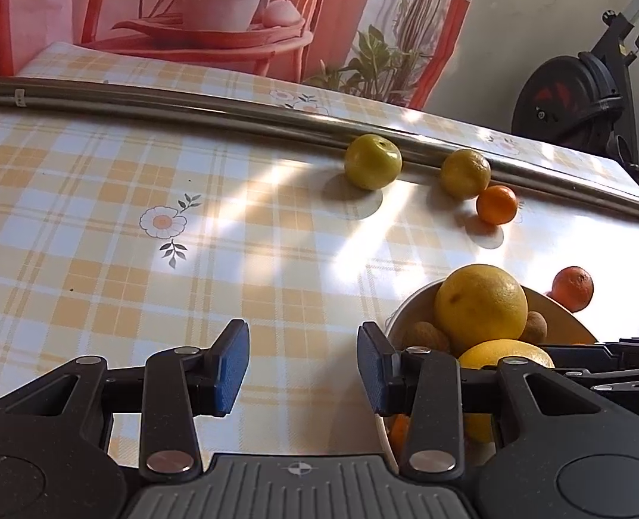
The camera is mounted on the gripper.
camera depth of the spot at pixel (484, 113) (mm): 1569
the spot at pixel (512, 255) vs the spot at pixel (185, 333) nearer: spot at pixel (185, 333)
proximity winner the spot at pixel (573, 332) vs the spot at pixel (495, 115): spot at pixel (573, 332)
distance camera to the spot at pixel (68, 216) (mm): 256
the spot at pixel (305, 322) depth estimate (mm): 258
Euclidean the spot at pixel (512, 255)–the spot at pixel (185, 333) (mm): 278
